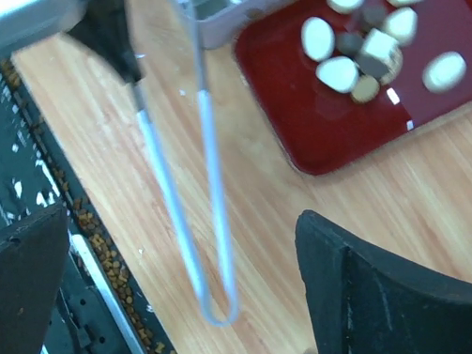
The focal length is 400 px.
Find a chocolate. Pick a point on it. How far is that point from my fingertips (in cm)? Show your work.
Where the fingertips would meet: pixel (180, 217), depth: about 14.9 cm
Chocolate: pixel (339, 72), depth: about 37.1 cm
Ahead = object depth - fingertip depth = 37.1 - 14.9 = 22.2 cm
Right of the fingertips: about 13.8 cm
Down from the fingertips: about -10.6 cm
Total distance = sqrt(ahead^2 + right^2 + down^2) = sqrt(22.2^2 + 13.8^2 + (-10.6)^2) = 28.2 cm
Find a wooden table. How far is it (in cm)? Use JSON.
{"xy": [460, 190], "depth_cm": 36.5}
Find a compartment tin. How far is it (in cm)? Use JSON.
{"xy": [244, 14], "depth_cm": 37.7}
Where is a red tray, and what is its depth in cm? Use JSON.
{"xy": [292, 127], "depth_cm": 39.0}
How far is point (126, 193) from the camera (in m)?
0.41
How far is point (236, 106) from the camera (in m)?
0.40
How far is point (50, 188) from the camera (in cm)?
41.9
